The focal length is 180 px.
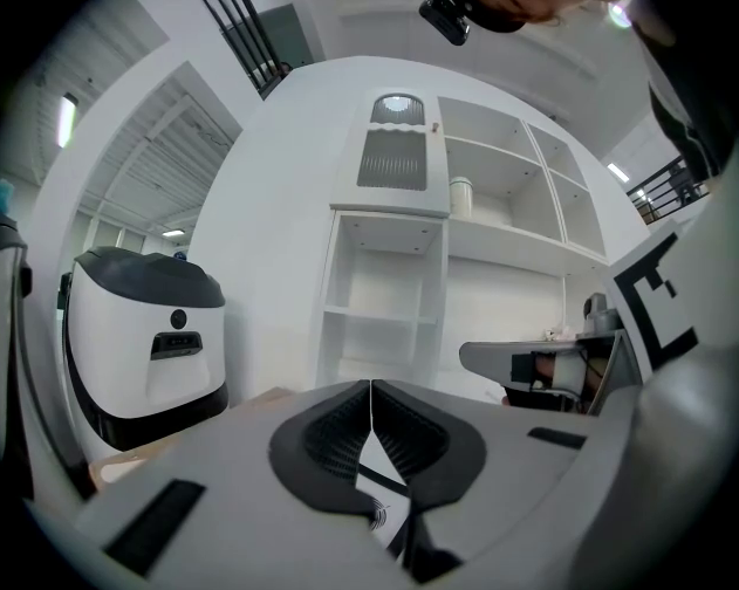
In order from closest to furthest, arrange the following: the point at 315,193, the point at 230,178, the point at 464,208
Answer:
the point at 464,208
the point at 315,193
the point at 230,178

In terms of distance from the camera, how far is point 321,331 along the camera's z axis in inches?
15.32

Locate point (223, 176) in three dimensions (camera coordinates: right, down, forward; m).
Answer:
(-1.035, -0.848, 0.899)

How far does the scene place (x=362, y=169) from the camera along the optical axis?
417 mm

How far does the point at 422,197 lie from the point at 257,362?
0.875 m

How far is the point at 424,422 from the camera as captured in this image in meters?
0.063

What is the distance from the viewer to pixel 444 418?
0.201 feet

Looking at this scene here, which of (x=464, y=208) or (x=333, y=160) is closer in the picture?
(x=464, y=208)

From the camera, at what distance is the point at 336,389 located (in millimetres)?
94

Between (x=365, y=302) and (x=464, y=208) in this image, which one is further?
(x=365, y=302)

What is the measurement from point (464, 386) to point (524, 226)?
66.0cm

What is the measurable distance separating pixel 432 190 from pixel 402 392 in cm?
45.6

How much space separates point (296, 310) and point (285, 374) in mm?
272

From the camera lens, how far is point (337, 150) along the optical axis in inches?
30.69

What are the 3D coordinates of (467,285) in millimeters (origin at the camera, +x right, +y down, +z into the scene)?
(367, -38, 610)

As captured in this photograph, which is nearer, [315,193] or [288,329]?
[288,329]

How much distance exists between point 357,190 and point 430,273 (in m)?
0.303

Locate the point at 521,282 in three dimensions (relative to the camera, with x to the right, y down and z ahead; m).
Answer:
(0.612, -0.051, 0.584)

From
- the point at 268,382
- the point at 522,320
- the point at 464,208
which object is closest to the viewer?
the point at 464,208

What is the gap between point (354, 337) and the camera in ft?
2.072

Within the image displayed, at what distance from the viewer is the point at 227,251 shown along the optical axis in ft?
2.584

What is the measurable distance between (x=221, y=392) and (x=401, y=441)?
74.1cm

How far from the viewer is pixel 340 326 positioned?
55.0cm
